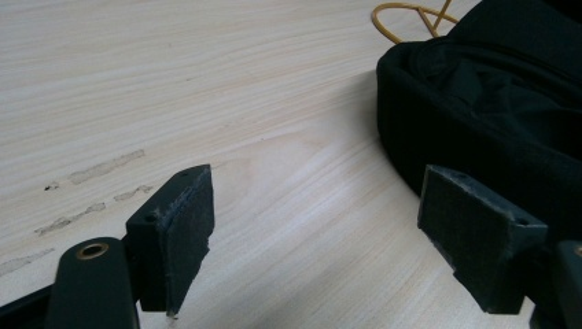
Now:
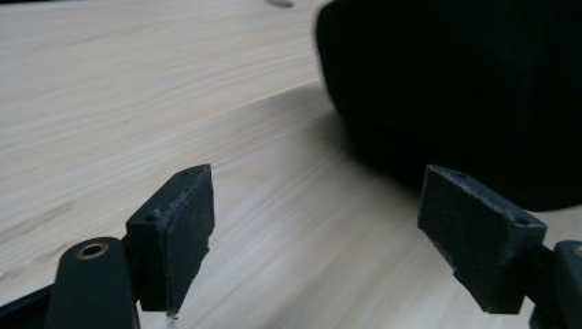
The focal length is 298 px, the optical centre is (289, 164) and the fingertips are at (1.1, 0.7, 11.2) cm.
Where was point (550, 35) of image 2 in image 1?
out of view
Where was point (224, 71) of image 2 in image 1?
[278, 39]
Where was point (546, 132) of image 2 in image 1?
out of view
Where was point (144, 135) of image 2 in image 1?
[205, 93]
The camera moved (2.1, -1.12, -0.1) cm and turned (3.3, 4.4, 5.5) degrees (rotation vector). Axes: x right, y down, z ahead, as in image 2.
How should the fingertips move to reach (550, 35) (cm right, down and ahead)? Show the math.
Match in image 1: out of view, so can't triangulate
Depth ≈ 13.6 cm
Right of the camera = (x - centre x) · depth / focal length = (550 - 289) · 13.6 / 298 = 11.9 cm
Down from the camera = (y - centre y) · depth / focal length = (35 - 164) · 13.6 / 298 = -5.9 cm
Offset = (right, down, depth) - fingertips = (11.9, -5.9, 13.6) - (1.1, 0.7, 11.2) = (10.8, -6.6, 2.4) cm
Would the fingertips close on that exact spot? no
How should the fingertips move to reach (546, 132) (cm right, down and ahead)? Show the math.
Match in image 1: out of view, so can't triangulate
Depth ≈ 15.3 cm
Right of the camera ≈ 13.4 cm
Down from the camera ≈ -1.7 cm
Offset = (right, down, depth) - fingertips = (13.4, -1.7, 15.3) - (1.1, 0.7, 11.2) = (12.3, -2.4, 4.1) cm
Would the fingertips close on that exact spot? no
